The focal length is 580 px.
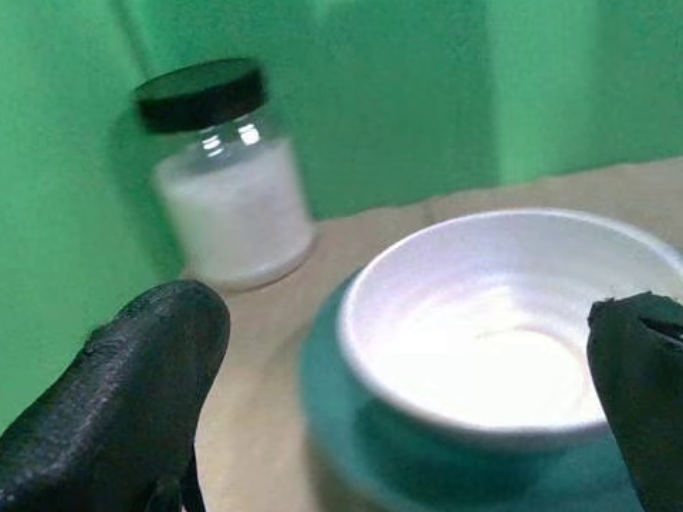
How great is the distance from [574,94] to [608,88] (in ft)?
0.09

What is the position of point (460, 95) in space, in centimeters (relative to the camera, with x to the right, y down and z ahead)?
(9.8, -13.2, 47.4)

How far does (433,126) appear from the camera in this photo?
48.7 centimetres

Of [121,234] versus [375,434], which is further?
[121,234]

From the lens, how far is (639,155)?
19.51 inches

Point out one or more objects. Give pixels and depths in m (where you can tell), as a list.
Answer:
- glossy white bowl (513, 334): 0.321 m
- glass jar (223, 185)
- smooth teal plate (469, 482): 0.242 m

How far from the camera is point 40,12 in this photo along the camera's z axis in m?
0.38

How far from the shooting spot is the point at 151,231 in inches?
17.86

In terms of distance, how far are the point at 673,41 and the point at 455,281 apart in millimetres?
294

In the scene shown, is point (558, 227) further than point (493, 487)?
Yes

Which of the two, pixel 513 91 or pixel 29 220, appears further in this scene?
pixel 513 91

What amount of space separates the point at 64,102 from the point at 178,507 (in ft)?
1.21

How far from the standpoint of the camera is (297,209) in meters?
0.46

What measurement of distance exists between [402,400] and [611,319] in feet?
0.47

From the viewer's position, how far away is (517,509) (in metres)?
0.23

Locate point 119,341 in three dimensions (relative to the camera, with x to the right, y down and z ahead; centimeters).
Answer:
(-2.9, 1.1, 7.5)

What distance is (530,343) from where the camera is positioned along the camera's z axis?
31.4cm

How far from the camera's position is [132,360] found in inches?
2.82
